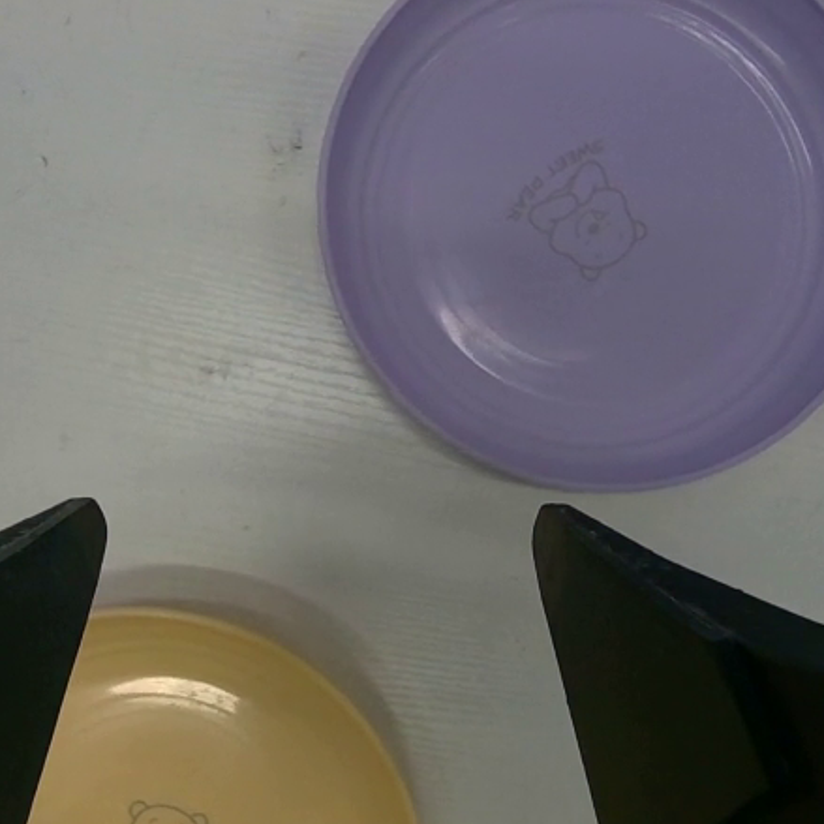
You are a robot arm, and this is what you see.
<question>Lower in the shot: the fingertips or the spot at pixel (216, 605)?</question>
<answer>the spot at pixel (216, 605)</answer>
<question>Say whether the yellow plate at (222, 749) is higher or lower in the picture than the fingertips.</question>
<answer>lower</answer>
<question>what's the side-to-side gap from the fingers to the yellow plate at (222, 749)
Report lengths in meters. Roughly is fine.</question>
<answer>left 0.04</answer>
